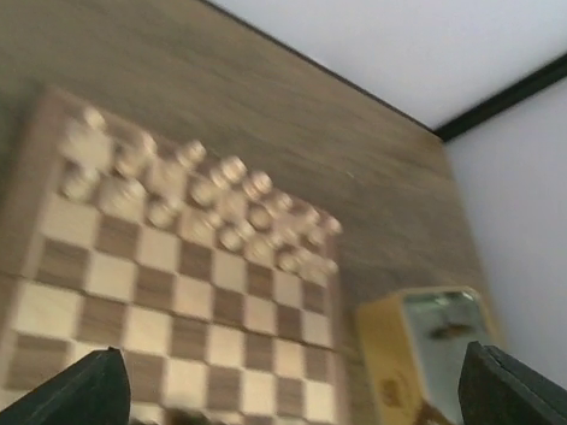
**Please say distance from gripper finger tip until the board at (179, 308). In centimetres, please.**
About 24.8 centimetres

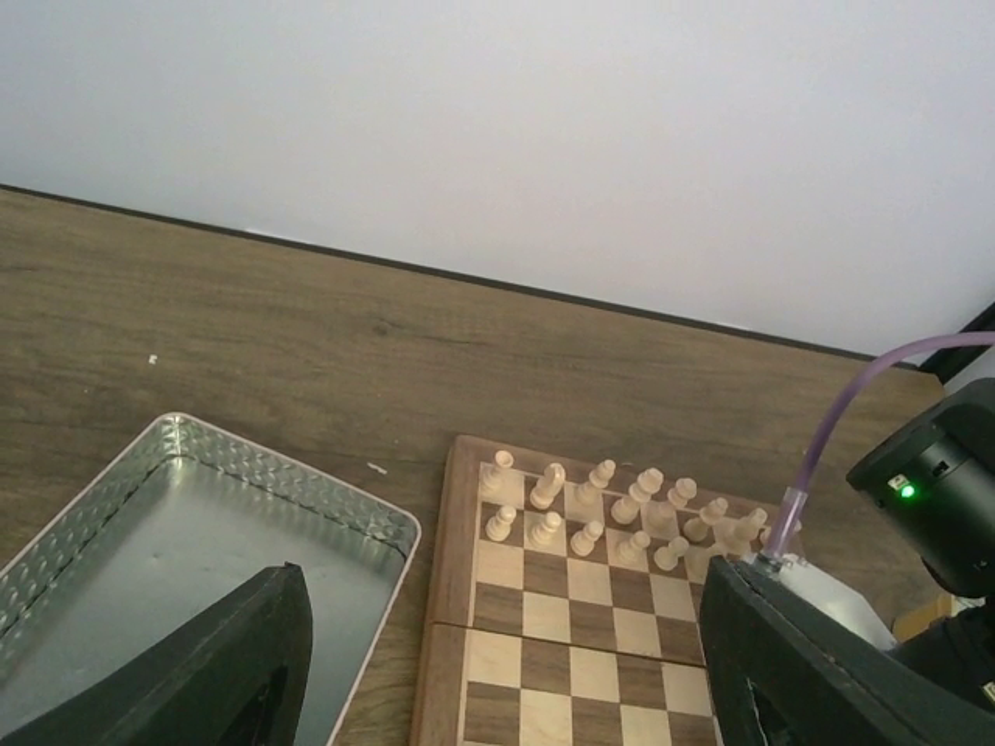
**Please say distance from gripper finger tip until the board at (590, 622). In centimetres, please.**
About 31.4 centimetres

